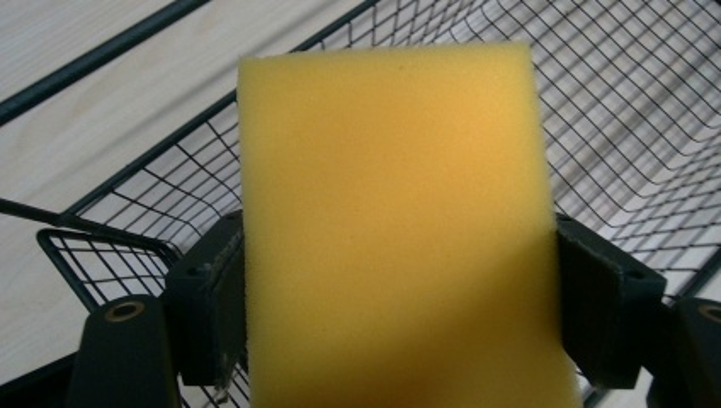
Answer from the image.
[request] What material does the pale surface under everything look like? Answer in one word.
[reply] Wood
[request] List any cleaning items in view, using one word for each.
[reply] Sponge
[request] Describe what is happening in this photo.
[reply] A black gripper is holding a yellow sponge between its two jaws. Behind it is a dark wire mesh basket, over a pale surface with a wood-like grain.
[request] Let me know the depth of the sponge at <391, 230>. Report lengths in centimetres.
[reply] 7.2 cm.
